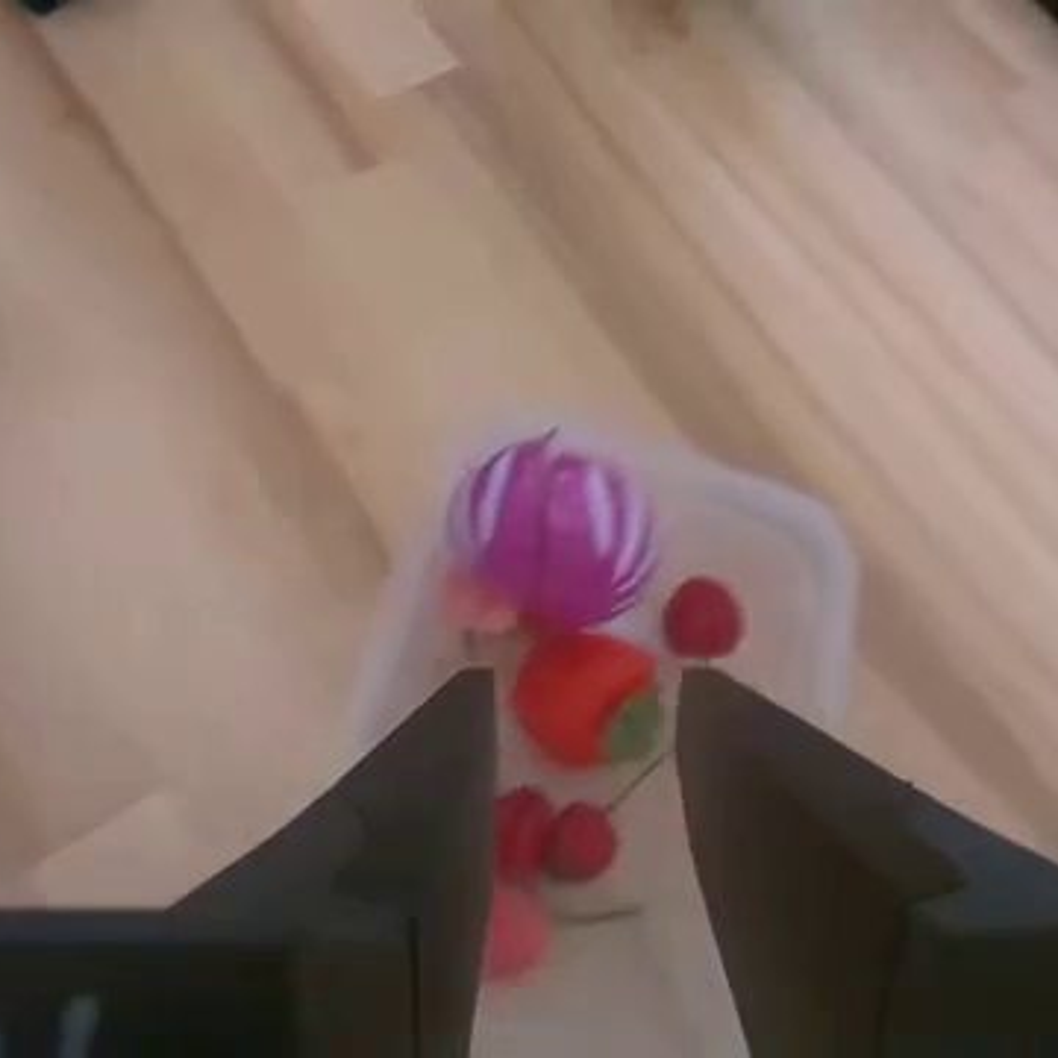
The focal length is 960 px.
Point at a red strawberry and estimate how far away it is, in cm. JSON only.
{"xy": [703, 621], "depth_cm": 29.7}
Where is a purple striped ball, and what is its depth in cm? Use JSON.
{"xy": [553, 512], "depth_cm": 23.5}
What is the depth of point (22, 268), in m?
0.330
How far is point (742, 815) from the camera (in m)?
0.084
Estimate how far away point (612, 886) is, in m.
0.284
